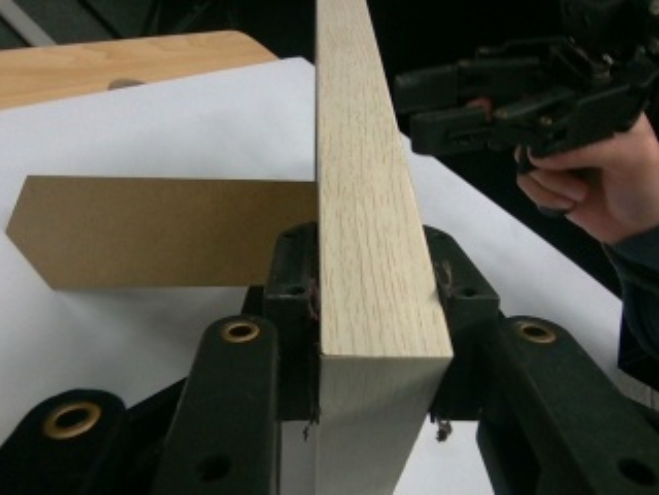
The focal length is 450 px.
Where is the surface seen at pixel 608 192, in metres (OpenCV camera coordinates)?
(0.185, -0.036, 0.300)

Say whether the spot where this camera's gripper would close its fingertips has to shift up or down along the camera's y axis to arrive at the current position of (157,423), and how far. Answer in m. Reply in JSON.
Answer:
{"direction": "down", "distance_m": 0.019}

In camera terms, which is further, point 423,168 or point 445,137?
point 423,168

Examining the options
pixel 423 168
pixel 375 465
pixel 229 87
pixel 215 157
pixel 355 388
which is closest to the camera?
pixel 355 388

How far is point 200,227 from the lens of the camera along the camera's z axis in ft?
0.80

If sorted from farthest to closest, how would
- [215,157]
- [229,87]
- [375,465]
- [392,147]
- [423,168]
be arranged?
[423,168] → [229,87] → [215,157] → [392,147] → [375,465]

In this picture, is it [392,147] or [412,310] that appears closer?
[412,310]

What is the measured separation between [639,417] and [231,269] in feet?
0.69

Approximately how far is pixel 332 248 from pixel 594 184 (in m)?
0.28

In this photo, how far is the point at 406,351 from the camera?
7.0cm

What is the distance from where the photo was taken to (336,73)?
160 millimetres

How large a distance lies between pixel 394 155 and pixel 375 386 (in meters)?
0.06

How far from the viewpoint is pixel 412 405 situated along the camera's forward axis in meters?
0.08

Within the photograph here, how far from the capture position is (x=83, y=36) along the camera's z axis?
150.3 centimetres

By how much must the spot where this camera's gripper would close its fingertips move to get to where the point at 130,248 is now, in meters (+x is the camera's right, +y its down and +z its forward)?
(-0.116, -0.007, 0.128)

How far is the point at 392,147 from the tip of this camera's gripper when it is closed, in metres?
0.03

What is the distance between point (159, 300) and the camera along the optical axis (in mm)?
265

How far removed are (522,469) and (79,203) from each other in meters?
0.25

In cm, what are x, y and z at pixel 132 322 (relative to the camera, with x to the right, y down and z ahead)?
(-11.1, 4.2, 24.9)

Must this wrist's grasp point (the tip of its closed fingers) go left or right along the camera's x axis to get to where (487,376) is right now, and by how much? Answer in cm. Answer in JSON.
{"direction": "right", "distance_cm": 2.0}

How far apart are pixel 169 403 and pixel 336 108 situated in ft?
0.32

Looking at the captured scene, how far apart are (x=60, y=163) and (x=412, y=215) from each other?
0.968ft

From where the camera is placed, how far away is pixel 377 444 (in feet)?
0.29

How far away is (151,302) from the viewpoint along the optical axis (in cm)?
26.2

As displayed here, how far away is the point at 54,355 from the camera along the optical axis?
0.22 metres

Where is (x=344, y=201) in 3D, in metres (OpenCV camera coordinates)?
(0.003, -0.010, 0.094)

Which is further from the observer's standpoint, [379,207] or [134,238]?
[134,238]
